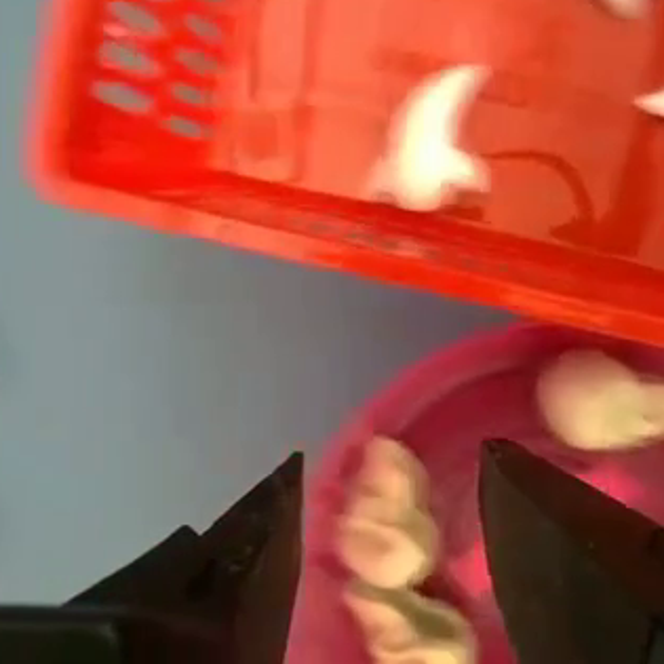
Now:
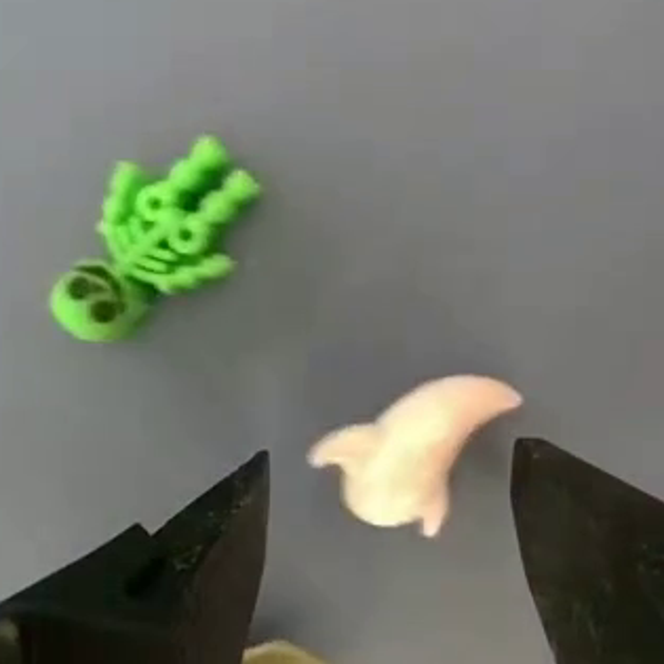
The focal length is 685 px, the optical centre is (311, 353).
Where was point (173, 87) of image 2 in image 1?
out of view
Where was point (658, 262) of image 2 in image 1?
[13, 172]
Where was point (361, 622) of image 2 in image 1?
out of view
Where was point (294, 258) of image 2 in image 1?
out of view
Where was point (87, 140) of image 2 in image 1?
out of view
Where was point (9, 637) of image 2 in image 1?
on the gripper
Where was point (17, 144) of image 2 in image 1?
out of view
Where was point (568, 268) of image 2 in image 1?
out of view
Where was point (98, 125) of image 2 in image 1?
out of view
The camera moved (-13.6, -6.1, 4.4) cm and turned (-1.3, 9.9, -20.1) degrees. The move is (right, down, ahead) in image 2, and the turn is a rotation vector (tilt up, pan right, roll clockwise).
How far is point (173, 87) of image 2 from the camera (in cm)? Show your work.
Same point in image 1: out of view, so can't triangulate
Depth by eye: about 10.3 cm
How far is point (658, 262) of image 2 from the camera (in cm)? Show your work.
Same point in image 1: (13, 172)
Lens distortion: small
Without the rotation = (13, 172) rotated by (1.3, -9.9, 20.1) degrees = (-46, 17)
Disparity in x = -46 - 658 = -704 px
Pixels from centre = -46 - 311 = -357 px
Depth = (focal length * move right - pixels from centre * move ahead) / disparity = (685 * (-13.6) - (-357) * 4.4) / (-704) = (-9316 - (-1570.8)) / (-704) = -7745.2 / (-704) = 11.0 cm
